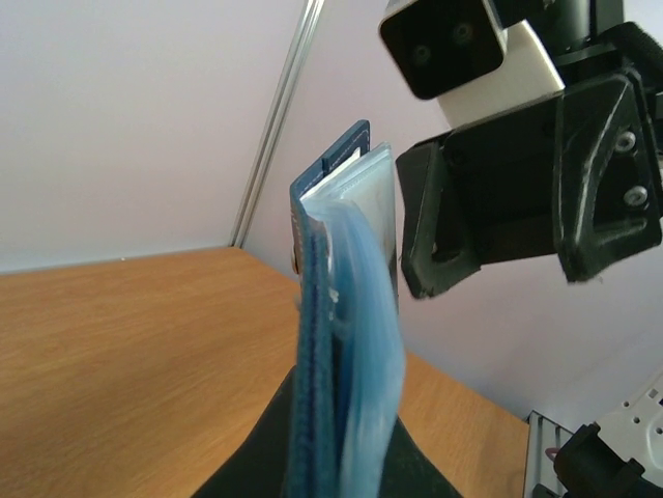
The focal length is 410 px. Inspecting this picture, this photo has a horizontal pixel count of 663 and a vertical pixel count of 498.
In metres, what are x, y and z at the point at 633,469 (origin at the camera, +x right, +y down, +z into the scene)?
(0.280, 0.205, 0.370)

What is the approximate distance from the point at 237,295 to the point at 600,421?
564 millimetres

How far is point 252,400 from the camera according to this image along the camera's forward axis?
1.642 feet

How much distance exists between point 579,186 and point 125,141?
0.679 metres

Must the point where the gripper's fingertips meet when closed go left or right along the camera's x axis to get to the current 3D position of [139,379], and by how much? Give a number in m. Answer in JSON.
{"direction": "left", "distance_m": 0.219}

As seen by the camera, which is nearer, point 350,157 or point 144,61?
point 350,157

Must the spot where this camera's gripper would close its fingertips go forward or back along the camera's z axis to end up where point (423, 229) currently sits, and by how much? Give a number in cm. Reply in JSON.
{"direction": "forward", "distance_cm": 5.7}

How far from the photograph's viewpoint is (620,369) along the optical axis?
0.652 metres

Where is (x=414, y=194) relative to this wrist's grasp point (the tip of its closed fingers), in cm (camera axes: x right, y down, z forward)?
(3.5, -5.5, 7.2)

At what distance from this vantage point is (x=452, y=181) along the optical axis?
194 mm

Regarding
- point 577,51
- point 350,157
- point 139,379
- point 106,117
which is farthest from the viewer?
point 106,117

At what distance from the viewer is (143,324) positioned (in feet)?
1.849

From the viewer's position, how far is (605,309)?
652 millimetres

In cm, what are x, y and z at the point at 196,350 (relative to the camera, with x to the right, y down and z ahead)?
(-18.1, 14.2, 55.3)

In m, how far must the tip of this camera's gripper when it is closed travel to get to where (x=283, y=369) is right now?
0.512

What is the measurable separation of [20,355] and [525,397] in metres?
0.761

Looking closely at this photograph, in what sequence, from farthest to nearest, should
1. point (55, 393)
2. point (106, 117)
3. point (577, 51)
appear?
point (106, 117) > point (55, 393) > point (577, 51)

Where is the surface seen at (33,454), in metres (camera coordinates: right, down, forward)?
(-0.252, 0.179, 0.344)

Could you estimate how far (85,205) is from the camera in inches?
25.17

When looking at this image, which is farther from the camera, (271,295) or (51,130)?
(271,295)

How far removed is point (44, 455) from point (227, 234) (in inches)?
25.78

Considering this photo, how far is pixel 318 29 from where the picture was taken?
0.851 meters

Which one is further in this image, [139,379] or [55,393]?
[139,379]

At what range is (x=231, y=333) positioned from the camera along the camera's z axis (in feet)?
2.038

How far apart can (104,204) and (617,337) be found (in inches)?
34.06

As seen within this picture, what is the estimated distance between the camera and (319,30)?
850 mm

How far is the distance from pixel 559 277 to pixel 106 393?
0.683 metres
